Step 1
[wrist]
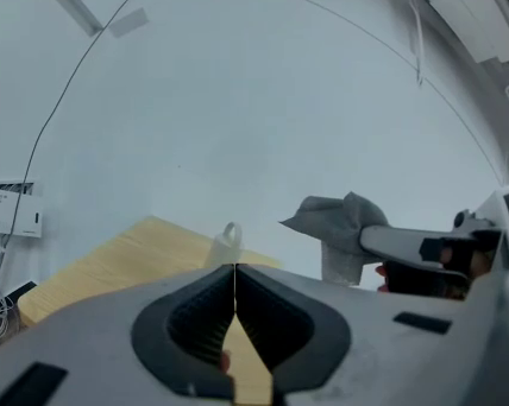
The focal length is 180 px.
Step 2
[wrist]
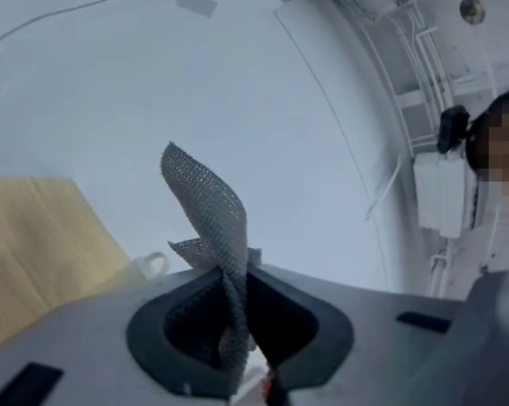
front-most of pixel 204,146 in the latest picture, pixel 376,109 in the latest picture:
pixel 204,146 in the latest picture
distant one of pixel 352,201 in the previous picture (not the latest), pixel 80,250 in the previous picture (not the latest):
pixel 80,250 in the previous picture (not the latest)
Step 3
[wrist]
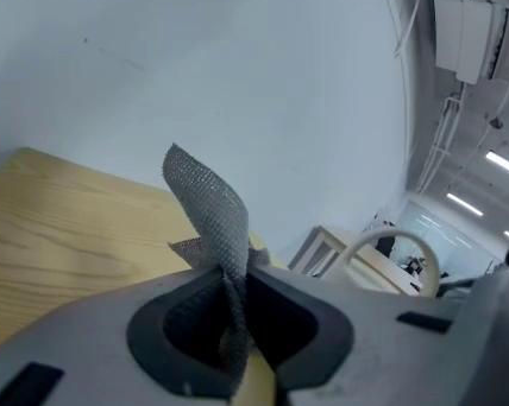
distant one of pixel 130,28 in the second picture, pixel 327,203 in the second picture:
pixel 327,203 in the second picture
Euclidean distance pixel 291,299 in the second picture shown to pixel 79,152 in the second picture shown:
0.753 m
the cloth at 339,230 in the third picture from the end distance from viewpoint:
0.178 m
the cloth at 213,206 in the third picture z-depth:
0.093 m
